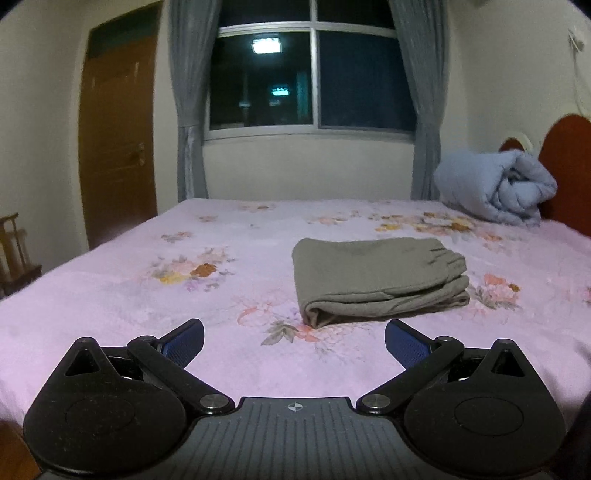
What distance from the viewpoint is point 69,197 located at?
178.7 centimetres

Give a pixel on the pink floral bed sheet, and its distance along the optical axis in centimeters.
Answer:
[129,295], 43.1 centimeters

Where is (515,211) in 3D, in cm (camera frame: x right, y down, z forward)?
(97.3, -19.4, 92.1)

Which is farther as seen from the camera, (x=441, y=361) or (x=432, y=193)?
(x=432, y=193)

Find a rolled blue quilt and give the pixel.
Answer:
(495, 188)

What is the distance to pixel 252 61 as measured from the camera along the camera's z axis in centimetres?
167.2

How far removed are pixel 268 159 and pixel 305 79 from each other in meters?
0.678

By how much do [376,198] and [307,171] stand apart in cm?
54.5

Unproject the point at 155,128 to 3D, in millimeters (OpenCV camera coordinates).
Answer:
(-1066, -956, 1725)

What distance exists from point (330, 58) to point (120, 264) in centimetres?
197.6

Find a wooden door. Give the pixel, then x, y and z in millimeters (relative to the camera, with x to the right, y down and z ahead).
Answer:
[118,140], at (-1427, -919, 1735)

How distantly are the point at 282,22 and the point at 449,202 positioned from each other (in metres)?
1.785

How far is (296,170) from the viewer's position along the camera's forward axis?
1869mm

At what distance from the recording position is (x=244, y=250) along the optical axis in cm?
66.9

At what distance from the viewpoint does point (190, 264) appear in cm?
59.6

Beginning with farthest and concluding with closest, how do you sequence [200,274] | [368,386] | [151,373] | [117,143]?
[117,143]
[200,274]
[368,386]
[151,373]

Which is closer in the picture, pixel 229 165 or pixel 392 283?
pixel 392 283

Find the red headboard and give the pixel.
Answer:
[569, 166]

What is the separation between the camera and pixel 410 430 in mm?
48

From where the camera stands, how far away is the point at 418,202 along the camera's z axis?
4.573 feet

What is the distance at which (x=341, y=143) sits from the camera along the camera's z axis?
72.04 inches
